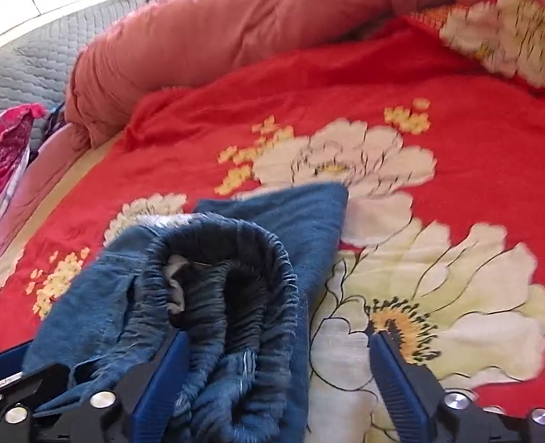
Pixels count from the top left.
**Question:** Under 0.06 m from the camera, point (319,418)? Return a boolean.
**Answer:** False

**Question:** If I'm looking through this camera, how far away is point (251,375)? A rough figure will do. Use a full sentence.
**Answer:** The picture puts point (251,375) at a depth of 0.10 m.

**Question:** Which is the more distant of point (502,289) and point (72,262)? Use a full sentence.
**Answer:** Given point (502,289) and point (72,262), the farther one from the lens is point (72,262).

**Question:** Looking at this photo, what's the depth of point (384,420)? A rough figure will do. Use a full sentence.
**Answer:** The distance between the lens and point (384,420) is 0.10 m.

